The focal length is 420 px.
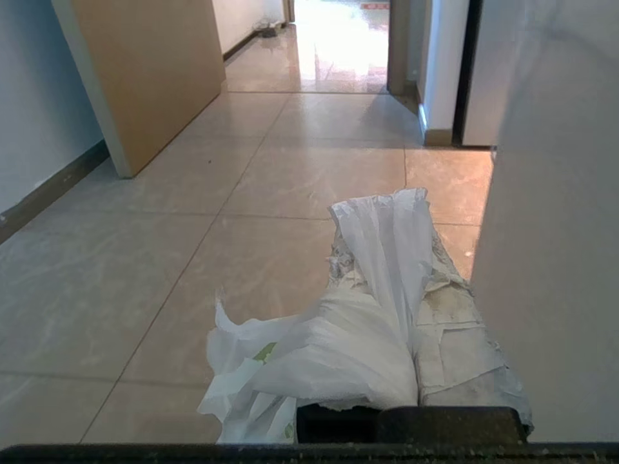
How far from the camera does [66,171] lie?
161.7 cm

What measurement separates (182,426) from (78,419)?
0.687ft

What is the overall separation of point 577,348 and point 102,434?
0.852 meters

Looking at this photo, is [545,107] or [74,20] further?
[74,20]

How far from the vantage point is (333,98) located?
7.622ft

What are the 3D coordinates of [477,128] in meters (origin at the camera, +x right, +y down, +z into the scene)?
(0.688, -0.425, 1.650)

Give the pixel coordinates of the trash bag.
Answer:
(324,361)

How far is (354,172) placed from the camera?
1.608 metres

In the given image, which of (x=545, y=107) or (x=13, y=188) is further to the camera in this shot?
(x=13, y=188)

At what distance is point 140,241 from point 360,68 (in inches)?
79.94

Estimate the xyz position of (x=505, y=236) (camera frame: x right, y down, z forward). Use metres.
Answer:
(0.218, 0.005, 0.445)

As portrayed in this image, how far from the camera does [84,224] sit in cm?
143.0

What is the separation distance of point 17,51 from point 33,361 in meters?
1.006

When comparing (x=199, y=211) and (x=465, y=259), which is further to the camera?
(x=199, y=211)

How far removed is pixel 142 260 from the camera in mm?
1252

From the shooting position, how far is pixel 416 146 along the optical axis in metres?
1.759

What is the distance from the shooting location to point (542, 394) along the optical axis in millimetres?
325

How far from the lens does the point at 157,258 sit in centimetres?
125.8
